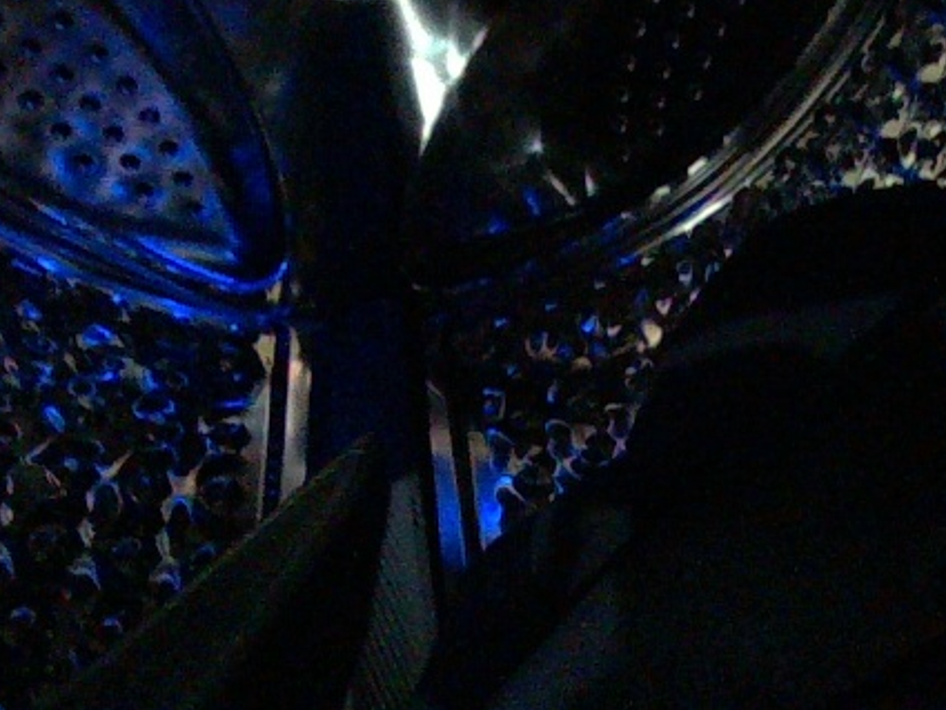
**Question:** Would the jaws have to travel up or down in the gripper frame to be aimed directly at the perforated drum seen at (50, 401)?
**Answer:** down

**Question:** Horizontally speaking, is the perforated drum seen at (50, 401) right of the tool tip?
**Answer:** no

